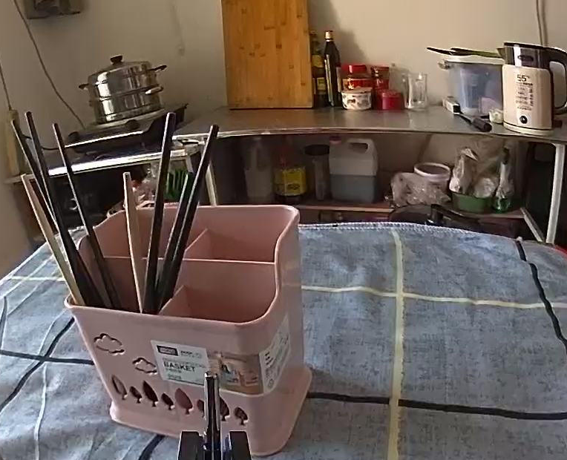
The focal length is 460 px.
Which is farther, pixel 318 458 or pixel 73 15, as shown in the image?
pixel 73 15

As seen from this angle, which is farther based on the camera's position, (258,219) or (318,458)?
(258,219)

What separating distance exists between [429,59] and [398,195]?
49.0 centimetres

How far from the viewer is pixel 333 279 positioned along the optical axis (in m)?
0.482

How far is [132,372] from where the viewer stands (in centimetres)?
28.6

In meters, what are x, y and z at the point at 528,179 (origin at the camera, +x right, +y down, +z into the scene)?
(0.841, -0.214, 1.407)

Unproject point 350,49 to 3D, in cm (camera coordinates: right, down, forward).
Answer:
(24.6, -63.0, 148.8)

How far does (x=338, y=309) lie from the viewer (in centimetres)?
42.7

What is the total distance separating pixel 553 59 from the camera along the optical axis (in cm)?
97.1

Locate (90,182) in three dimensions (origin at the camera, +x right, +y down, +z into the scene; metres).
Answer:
(-0.659, -0.186, 1.499)

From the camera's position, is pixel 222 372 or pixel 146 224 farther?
pixel 146 224

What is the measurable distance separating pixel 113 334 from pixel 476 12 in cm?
155.6

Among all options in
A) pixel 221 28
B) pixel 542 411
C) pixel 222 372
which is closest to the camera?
pixel 222 372

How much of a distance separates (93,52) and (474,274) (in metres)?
1.691

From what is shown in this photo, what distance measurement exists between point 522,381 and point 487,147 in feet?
3.805

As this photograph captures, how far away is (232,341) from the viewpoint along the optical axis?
0.242 metres

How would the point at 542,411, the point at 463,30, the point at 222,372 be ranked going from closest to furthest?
the point at 222,372, the point at 542,411, the point at 463,30

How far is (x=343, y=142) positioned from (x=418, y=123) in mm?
345

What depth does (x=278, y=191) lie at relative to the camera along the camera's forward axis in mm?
1600

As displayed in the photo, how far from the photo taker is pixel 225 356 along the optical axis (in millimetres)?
250

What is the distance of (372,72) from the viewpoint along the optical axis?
57.58 inches

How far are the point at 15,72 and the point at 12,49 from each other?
9.3 cm

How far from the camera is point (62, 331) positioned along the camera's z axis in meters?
0.424
